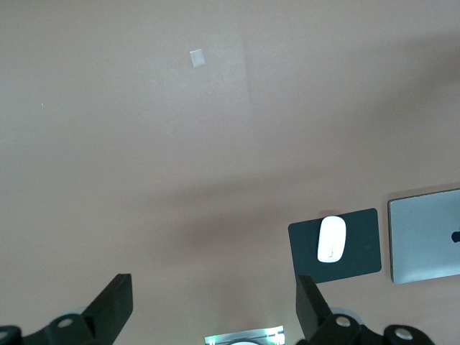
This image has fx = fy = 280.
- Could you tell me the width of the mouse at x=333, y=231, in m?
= 0.060
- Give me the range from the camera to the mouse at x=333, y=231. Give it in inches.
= 24.6
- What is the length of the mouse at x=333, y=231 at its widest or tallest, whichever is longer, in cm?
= 11.0
